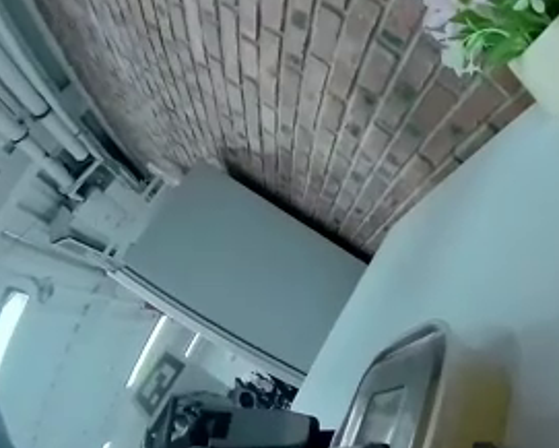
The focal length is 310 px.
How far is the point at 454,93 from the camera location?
1.475 ft

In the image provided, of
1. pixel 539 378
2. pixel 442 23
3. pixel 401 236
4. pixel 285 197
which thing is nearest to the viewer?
pixel 539 378

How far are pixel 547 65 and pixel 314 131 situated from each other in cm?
64.7

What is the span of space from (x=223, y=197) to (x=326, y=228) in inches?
16.69

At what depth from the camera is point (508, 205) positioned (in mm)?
245

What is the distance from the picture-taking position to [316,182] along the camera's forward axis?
105.6 centimetres

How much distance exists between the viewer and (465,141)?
1.658 ft

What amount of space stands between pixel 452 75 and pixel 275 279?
2.966ft

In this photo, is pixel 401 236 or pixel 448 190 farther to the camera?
pixel 401 236

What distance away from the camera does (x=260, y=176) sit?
1.309m

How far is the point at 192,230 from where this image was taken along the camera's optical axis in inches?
48.52

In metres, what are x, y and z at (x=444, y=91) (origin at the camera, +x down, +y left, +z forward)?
(-0.232, -0.248, 0.462)

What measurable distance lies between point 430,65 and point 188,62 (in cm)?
71.0

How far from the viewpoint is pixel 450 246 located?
34.4 cm

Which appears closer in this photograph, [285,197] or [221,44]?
[221,44]

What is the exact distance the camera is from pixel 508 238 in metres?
0.211

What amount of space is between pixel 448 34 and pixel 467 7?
2.03 inches

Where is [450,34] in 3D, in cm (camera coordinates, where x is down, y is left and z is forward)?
(-21.6, -16.0, 29.0)

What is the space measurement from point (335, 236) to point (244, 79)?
0.724m

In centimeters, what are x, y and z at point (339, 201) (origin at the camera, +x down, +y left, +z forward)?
(-7.9, -19.3, 106.1)

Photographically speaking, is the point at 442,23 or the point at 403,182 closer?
the point at 442,23

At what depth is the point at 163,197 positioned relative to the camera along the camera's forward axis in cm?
191.9

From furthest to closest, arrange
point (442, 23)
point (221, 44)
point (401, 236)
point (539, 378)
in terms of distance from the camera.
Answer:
1. point (221, 44)
2. point (401, 236)
3. point (442, 23)
4. point (539, 378)
